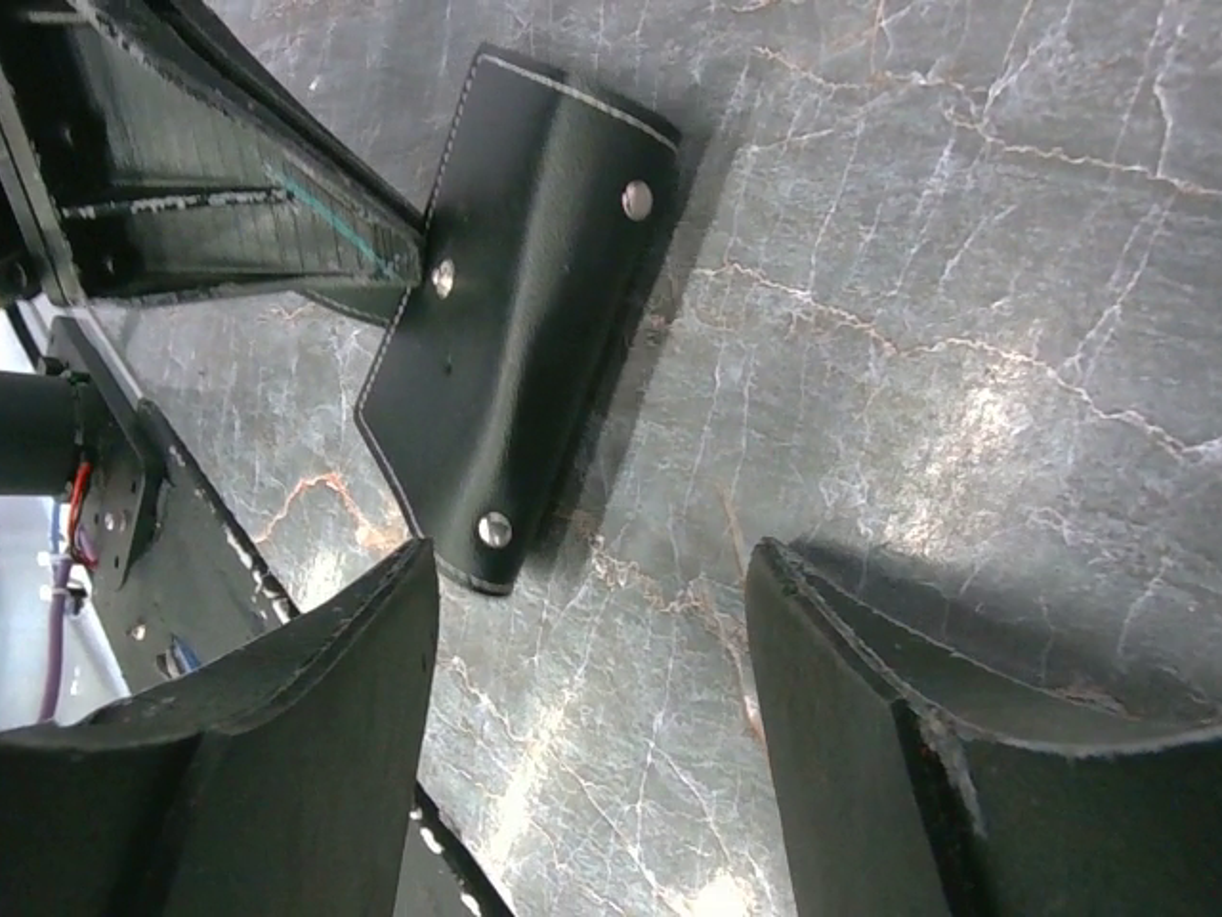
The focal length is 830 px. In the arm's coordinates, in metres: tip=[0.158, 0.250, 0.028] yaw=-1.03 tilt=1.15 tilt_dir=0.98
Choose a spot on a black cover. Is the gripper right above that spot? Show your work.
Black cover: at (484, 377)
Spot straight below the gripper: (679, 551)
Offset right in the picture ≈ -0.037 m
Offset up in the picture ≈ 0.037 m
Picture right, in the arm's axes = (cos(yaw), sin(yaw)) = (cos(-1.03), sin(-1.03)) = (0.515, -0.857)
Picture up, in the arm's axes = (-sin(yaw), cos(yaw)) = (0.857, 0.515)
Move = offset right × picture right + offset up × picture up = -0.037 × (0.515, -0.857) + 0.037 × (0.857, 0.515) = (0.013, 0.051) m
New position = tip + move = (0.158, 0.250) + (0.013, 0.051) = (0.171, 0.301) m
Distance to move = √(0.013² + 0.051²) = 0.053 m
Lined up (within 0.02 m)? 0.053 ≥ 0.02, so no
